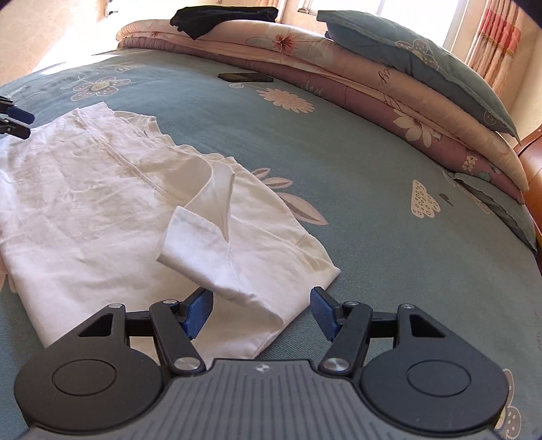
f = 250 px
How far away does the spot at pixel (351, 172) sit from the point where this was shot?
37.9 cm
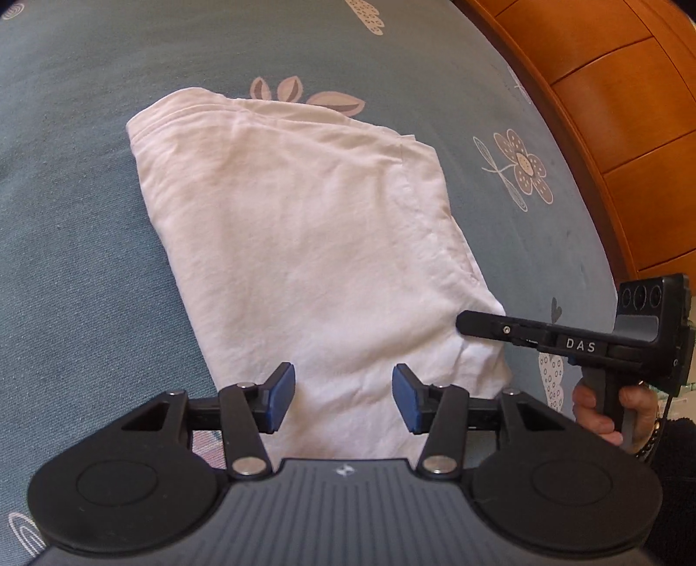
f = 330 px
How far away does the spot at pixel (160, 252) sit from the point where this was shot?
16.8 cm
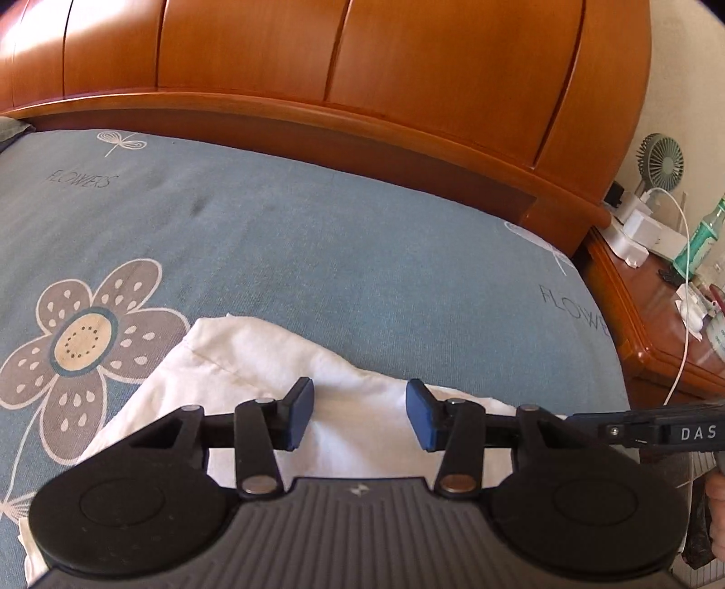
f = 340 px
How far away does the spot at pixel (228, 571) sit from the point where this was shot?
3.8 cm
